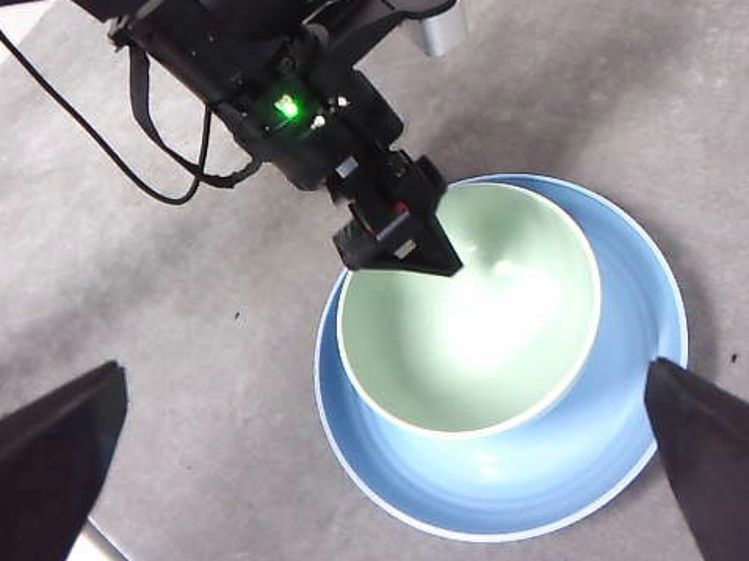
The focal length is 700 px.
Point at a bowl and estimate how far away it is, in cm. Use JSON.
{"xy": [475, 326], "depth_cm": 39.6}
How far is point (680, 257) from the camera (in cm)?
37.6
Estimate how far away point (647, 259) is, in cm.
35.9
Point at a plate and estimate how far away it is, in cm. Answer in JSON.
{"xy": [624, 434], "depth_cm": 33.5}
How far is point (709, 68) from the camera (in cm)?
42.3
